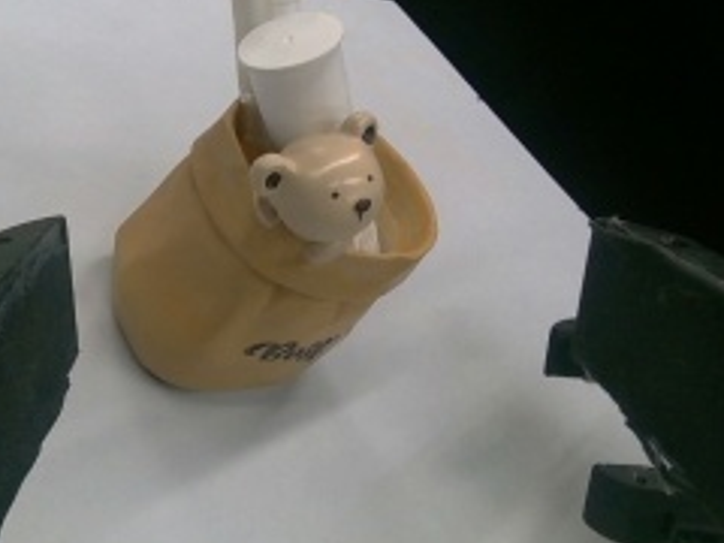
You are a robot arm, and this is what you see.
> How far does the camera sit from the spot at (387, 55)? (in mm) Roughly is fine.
Approximately 506 millimetres
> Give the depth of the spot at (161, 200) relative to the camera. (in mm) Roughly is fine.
Approximately 196 millimetres
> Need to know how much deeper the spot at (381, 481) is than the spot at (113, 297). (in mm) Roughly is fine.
Approximately 36 millimetres
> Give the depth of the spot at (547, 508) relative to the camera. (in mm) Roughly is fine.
Approximately 290 millimetres
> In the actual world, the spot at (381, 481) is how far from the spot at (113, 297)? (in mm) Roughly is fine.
Approximately 115 millimetres
